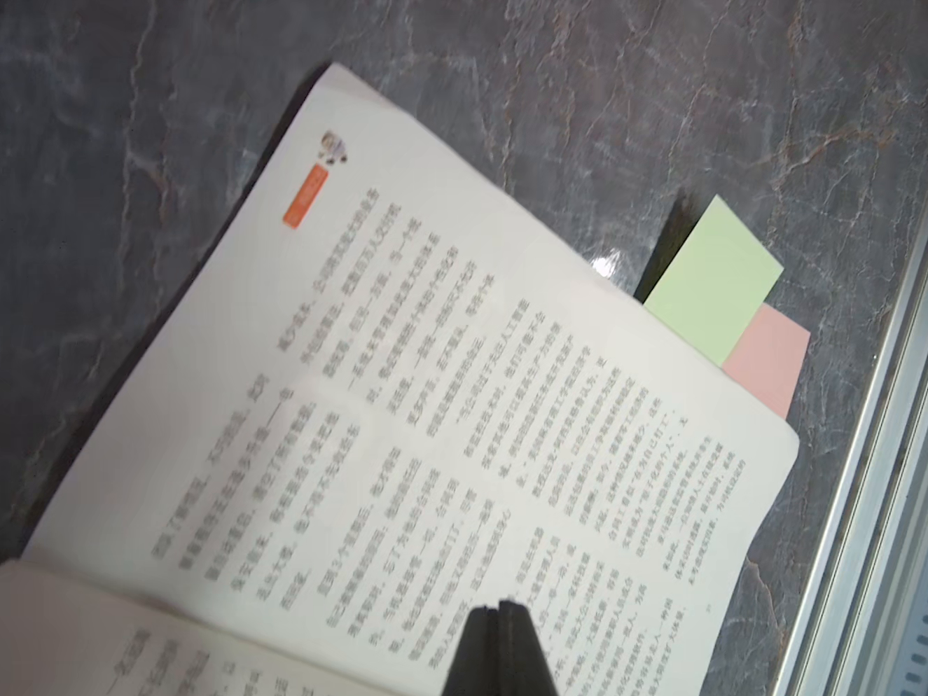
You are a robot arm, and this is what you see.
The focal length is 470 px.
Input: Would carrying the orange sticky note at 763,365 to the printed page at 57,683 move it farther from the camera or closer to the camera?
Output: closer
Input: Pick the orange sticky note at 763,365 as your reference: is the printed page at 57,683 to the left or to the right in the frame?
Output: left
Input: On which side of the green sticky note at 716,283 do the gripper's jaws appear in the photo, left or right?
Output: left
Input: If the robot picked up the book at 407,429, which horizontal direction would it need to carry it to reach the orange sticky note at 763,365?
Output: right
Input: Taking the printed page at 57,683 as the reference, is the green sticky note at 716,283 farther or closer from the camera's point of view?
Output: farther
